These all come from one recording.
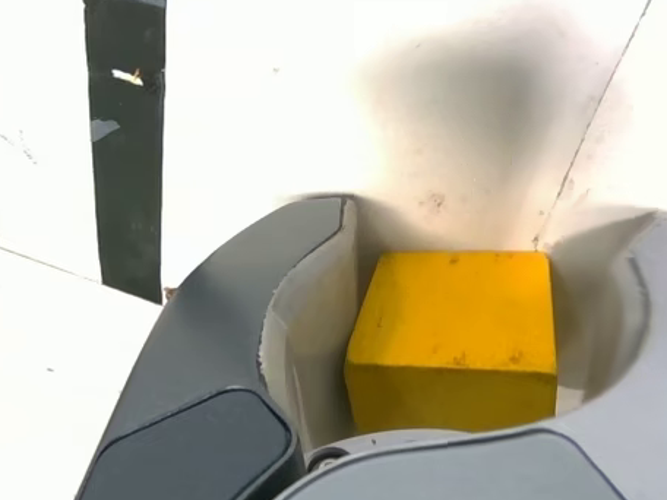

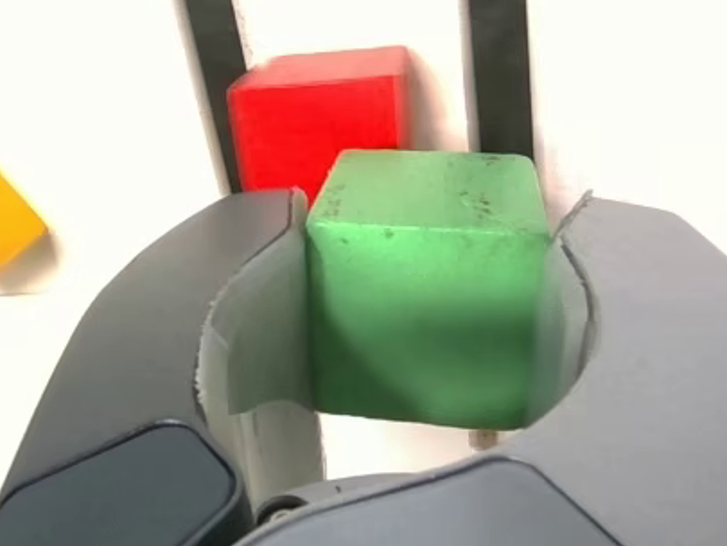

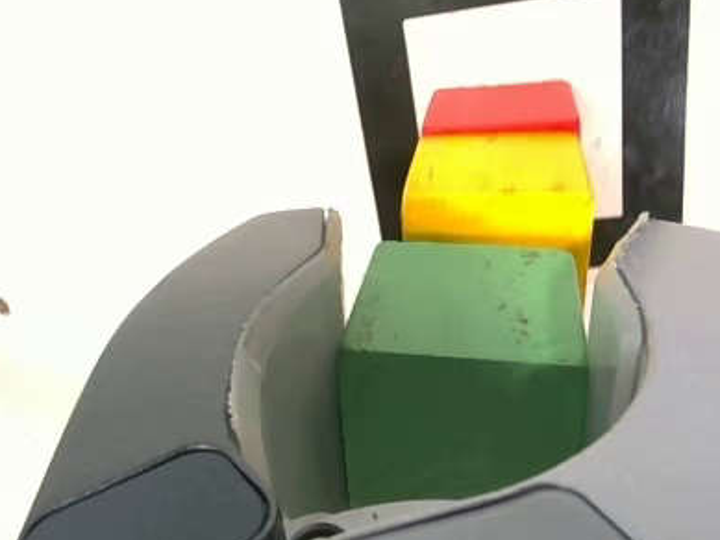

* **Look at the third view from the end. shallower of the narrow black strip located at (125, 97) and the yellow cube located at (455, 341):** yellow cube
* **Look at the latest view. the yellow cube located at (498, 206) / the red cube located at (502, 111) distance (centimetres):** 5.2
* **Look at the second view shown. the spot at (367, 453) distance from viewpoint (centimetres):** 26.6
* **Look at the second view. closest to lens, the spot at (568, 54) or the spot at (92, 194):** spot at (568, 54)
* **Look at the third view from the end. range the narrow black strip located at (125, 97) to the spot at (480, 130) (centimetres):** 8.4
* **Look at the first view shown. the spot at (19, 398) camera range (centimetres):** 22.4
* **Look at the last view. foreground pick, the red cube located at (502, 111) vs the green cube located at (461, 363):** green cube
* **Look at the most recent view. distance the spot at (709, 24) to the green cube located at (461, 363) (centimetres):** 14.6
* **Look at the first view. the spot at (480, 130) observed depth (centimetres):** 12.0
